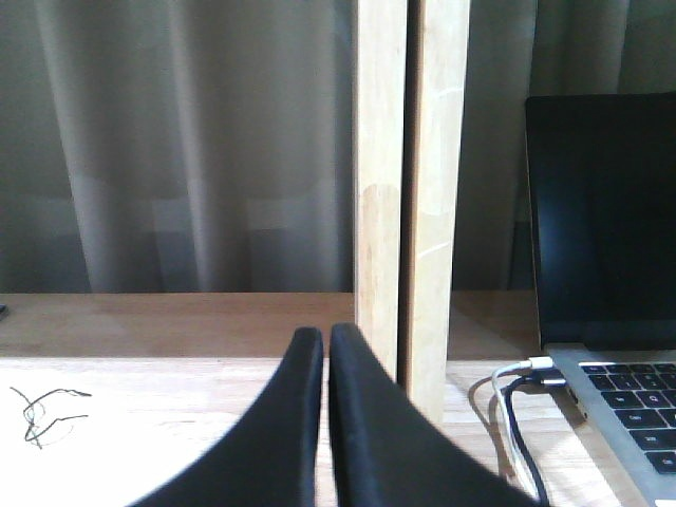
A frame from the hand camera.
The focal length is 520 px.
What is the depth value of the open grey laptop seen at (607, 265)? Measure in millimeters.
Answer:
I'd estimate 449 millimeters.
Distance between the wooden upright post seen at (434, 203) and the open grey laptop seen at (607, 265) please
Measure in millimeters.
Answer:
280 millimeters
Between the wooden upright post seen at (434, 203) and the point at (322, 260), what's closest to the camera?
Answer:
The wooden upright post seen at (434, 203) is nearer.
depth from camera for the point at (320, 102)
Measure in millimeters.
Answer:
Roughly 589 millimeters.
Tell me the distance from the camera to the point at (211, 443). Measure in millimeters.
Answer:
Estimated at 361 millimeters.
